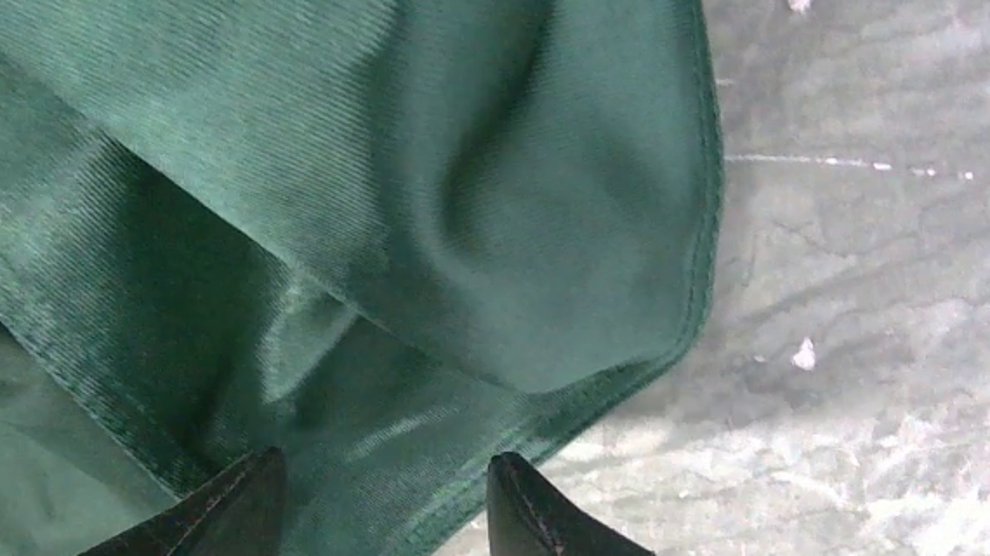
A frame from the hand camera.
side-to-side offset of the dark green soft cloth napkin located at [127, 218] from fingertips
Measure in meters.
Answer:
left by 0.041 m
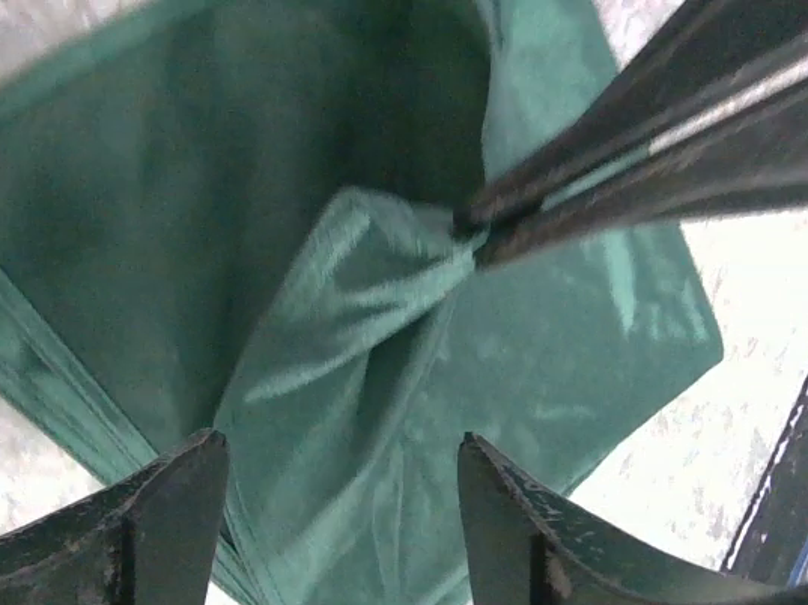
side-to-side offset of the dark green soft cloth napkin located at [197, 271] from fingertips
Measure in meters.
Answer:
left by 0.050 m
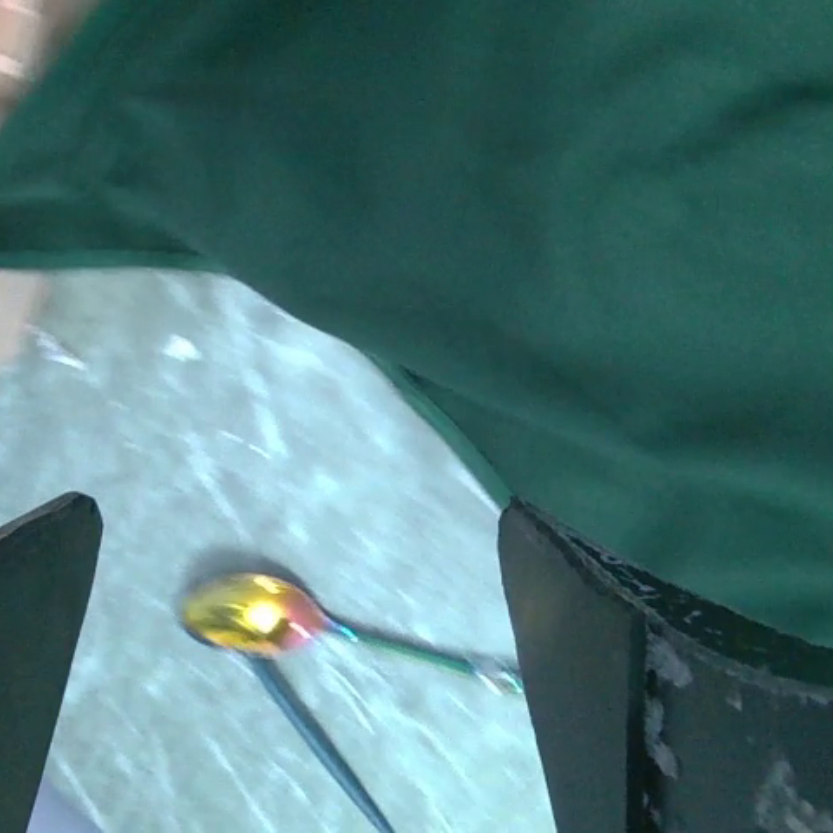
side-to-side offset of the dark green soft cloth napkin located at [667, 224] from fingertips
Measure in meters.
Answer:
right by 0.127 m
